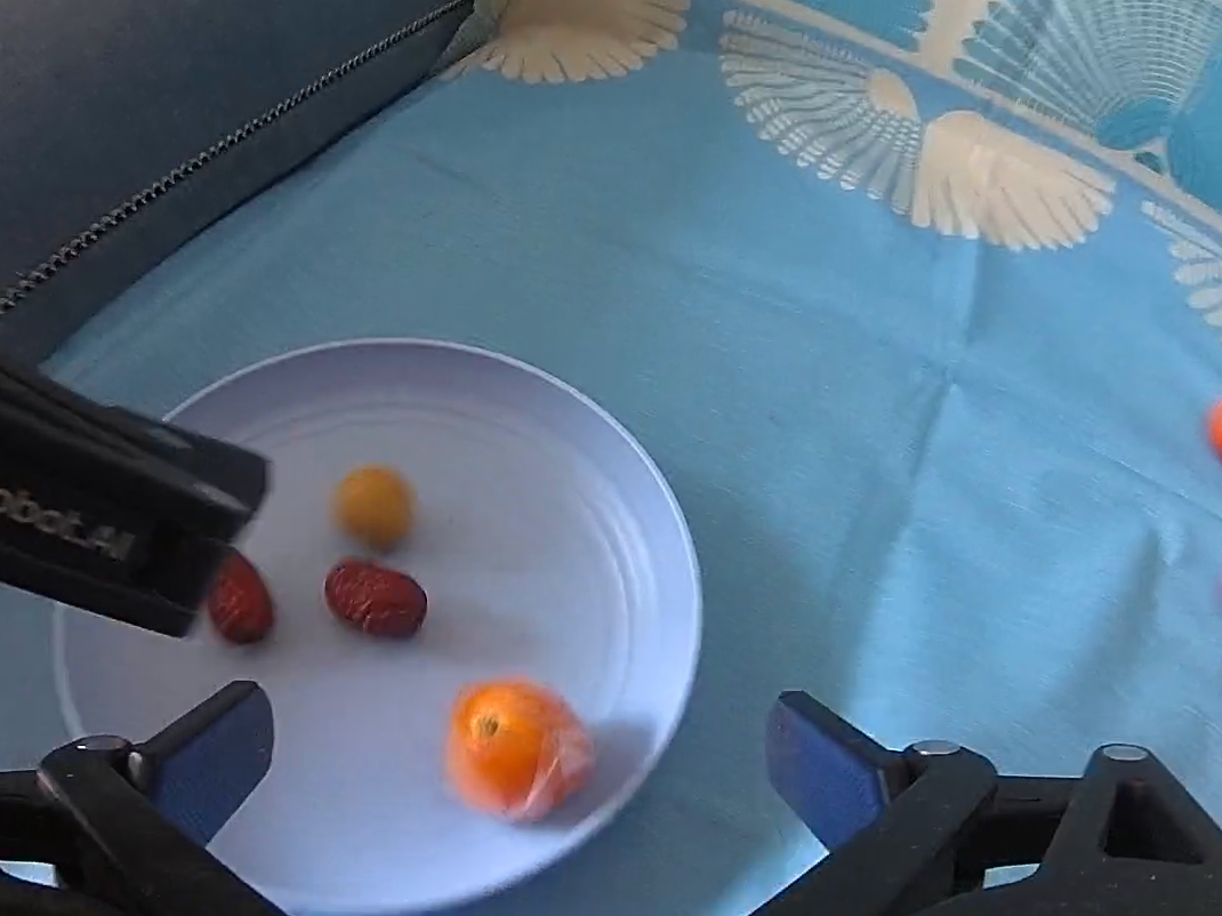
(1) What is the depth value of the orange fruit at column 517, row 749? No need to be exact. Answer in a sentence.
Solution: From the lens, the orange fruit at column 517, row 749 is about 21 centimeters away.
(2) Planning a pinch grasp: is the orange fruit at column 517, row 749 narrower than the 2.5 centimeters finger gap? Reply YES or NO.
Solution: NO
